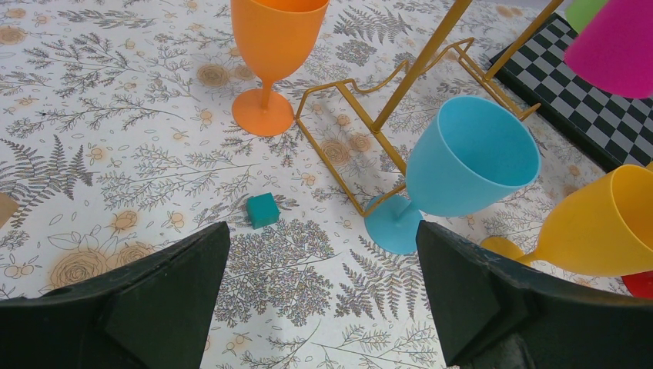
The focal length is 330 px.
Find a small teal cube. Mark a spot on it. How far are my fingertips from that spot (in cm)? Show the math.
Where the fingertips would meet: pixel (323, 229), depth ≈ 14.9 cm
Small teal cube: pixel (264, 211), depth ≈ 32.3 cm
Forward = object depth − fingertip depth = 32.3 − 14.9 = 17.4 cm
Right of the fingertips ≈ -6.0 cm
Down from the fingertips ≈ 0.4 cm
Distance = √(forward² + right² + down²) = √(17.4² + (-6.0)² + 0.4²) = 18.4 cm
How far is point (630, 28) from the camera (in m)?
0.271
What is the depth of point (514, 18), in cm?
69.8
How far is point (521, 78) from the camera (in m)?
0.561
